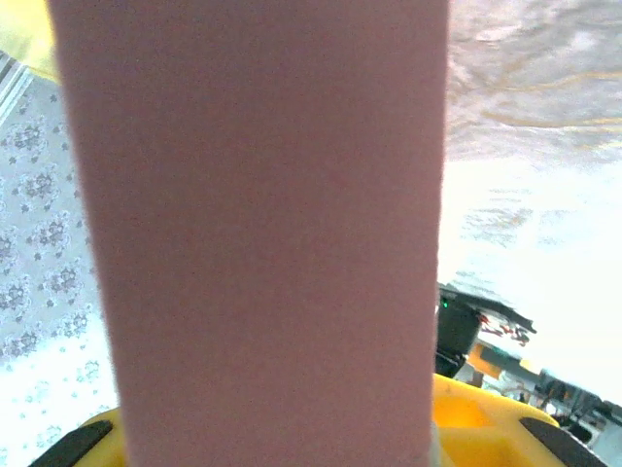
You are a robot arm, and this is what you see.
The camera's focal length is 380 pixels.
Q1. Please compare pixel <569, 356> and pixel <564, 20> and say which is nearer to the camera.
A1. Pixel <564, 20>.

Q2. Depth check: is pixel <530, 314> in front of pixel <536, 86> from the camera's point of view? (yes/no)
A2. No.

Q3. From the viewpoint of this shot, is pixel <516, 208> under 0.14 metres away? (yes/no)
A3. No.

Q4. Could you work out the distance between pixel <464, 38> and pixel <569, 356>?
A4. Approx. 0.565 metres.

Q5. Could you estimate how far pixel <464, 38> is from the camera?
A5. Approx. 0.101 metres.

